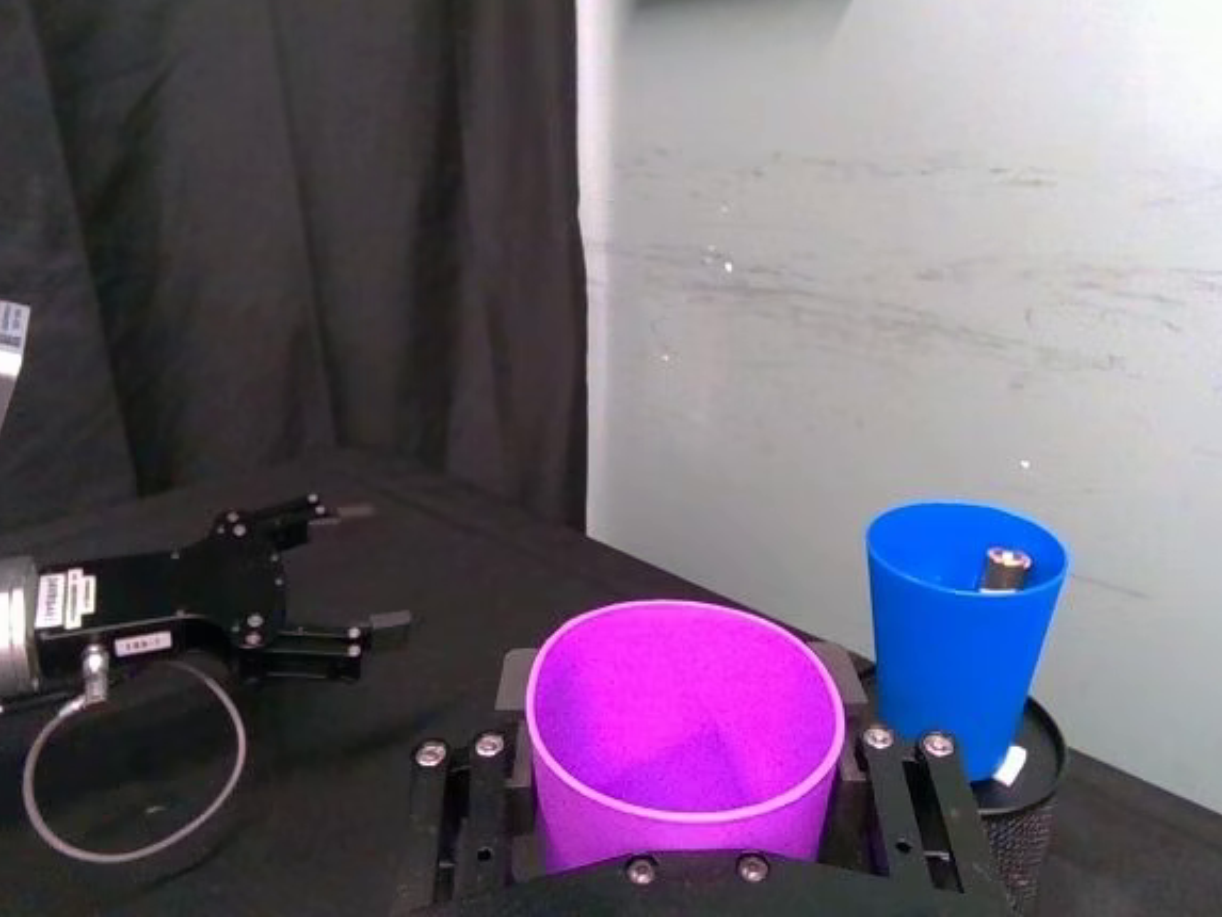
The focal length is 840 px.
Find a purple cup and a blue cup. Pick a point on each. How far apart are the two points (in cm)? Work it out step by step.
Purple cup: pixel (687, 724), depth: about 16.4 cm
Blue cup: pixel (958, 649), depth: about 25.9 cm
Gap across the image: about 9.3 cm
Depth gap = 25.9 - 16.4 = 9.5 cm
Distance = sqrt(gap across the image^2 + depth gap^2) = sqrt(9.3^2 + 9.5^2) = 13.3 cm
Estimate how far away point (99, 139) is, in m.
0.692
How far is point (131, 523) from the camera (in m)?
0.715
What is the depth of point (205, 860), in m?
0.375
